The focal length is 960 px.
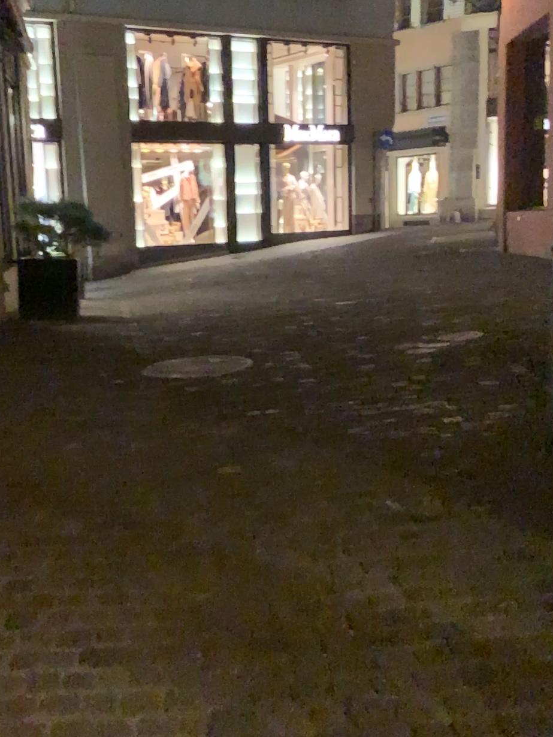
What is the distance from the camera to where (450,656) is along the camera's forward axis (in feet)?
8.26

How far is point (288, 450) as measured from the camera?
4.07m

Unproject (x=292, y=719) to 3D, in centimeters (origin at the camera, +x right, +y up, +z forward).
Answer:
(4, -83, 227)

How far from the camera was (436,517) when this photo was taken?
335 centimetres

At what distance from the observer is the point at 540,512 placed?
3.36 m

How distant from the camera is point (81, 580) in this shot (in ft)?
9.58

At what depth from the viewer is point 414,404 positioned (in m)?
4.56

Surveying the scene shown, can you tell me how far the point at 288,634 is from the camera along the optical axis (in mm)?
2645

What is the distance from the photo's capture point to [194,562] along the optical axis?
306cm

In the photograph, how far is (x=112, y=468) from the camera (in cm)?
388
